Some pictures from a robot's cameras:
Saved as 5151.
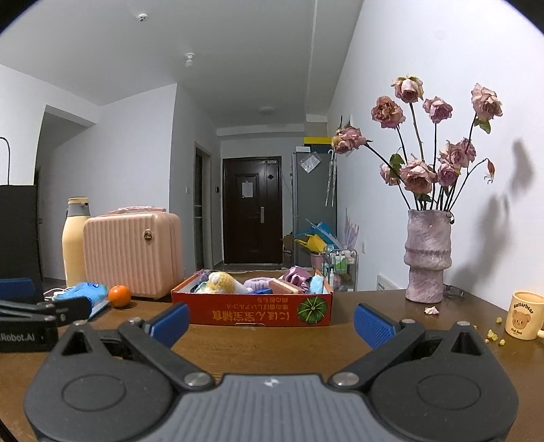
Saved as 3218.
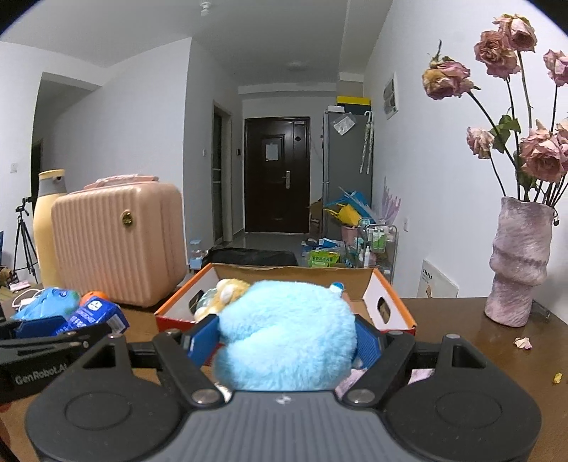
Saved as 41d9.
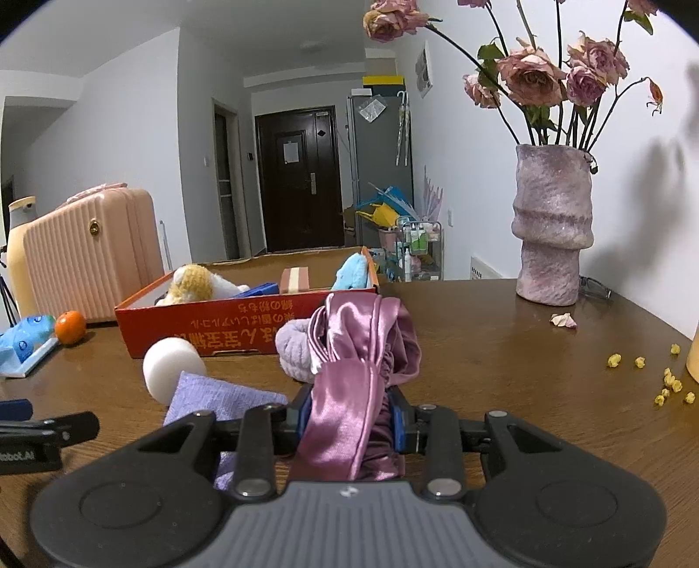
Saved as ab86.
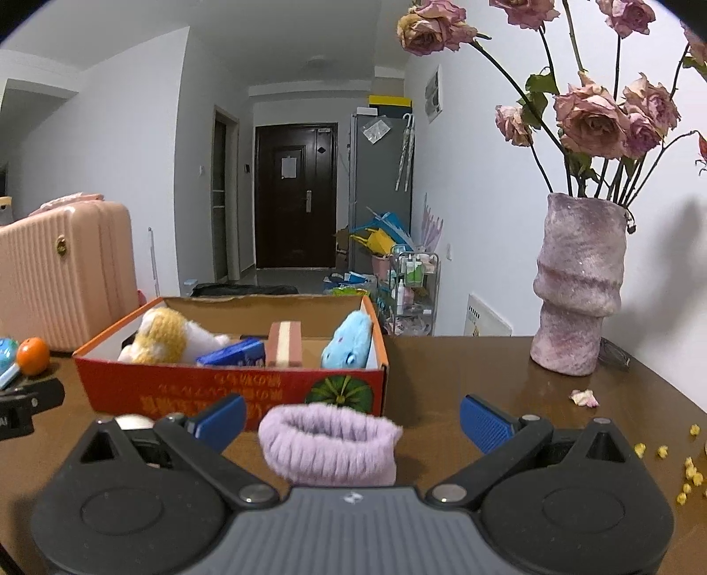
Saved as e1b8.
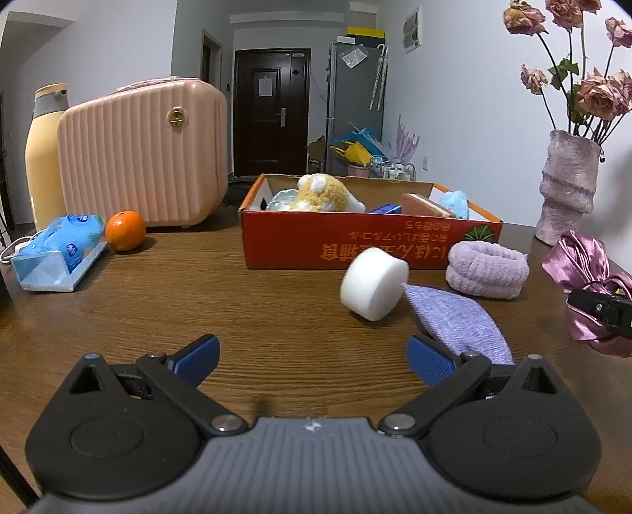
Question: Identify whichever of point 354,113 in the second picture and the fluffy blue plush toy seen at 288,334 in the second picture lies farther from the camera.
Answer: Point 354,113 in the second picture

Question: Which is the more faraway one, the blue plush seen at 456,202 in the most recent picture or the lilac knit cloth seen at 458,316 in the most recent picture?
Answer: The blue plush

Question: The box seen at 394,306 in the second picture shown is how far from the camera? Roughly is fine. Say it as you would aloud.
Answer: Thirty-six centimetres

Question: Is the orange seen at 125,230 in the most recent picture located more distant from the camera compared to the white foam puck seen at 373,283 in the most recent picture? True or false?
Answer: True

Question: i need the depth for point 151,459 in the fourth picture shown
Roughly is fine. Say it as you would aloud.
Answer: Seven centimetres

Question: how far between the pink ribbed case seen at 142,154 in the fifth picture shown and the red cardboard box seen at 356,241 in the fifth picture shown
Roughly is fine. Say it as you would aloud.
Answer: Thirty-four centimetres

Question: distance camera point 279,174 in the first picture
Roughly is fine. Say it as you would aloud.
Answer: Four hundred eighty-five centimetres

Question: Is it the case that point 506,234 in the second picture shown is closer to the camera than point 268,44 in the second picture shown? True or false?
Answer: True

